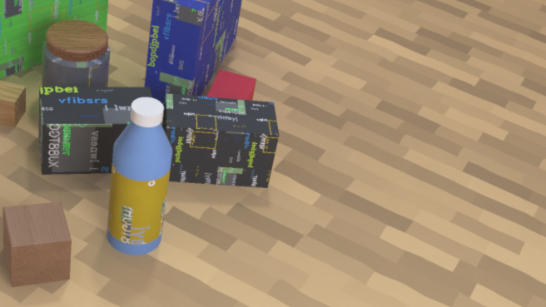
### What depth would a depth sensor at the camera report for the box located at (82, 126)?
Approximately 99.1 cm.

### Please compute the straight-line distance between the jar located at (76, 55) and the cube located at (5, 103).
About 9.9 cm apart.

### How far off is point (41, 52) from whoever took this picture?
117.5 cm.

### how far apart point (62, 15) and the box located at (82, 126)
~23.8 cm

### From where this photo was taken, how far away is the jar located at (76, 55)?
Its depth is about 105.4 cm.

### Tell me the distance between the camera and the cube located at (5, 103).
It's 105.7 cm away.

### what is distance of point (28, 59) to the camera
I'd say 116.5 cm.

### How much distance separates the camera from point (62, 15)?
Close to 116.8 cm.

